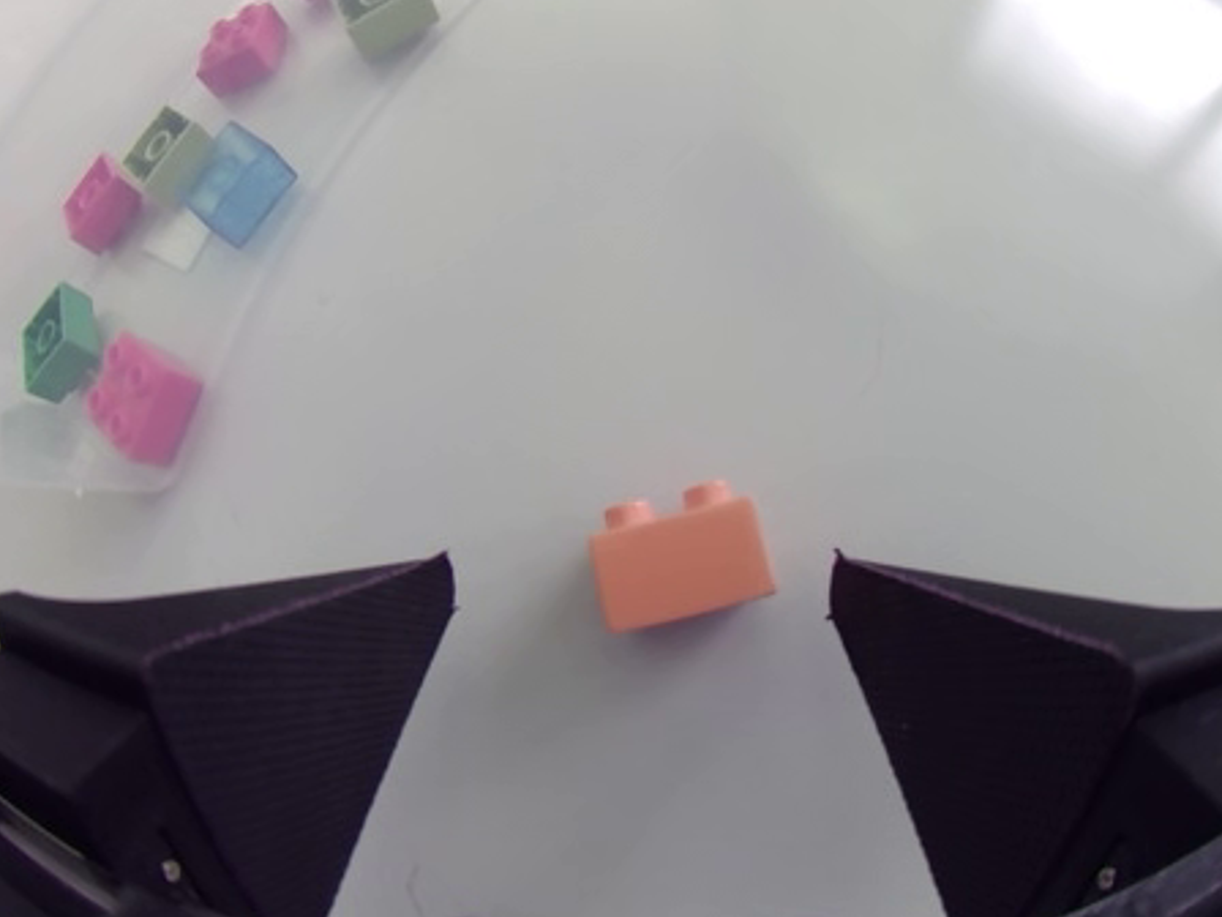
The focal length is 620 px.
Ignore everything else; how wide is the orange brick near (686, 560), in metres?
0.019 metres
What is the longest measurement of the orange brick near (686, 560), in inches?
1.2 inches
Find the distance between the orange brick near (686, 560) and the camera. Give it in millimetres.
110 millimetres
